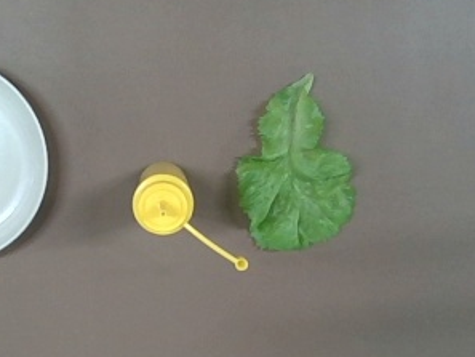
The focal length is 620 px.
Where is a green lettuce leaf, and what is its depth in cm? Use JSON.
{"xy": [296, 196], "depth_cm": 61.0}
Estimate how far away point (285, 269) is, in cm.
64.0
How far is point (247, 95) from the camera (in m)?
0.603
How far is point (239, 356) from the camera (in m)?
0.659
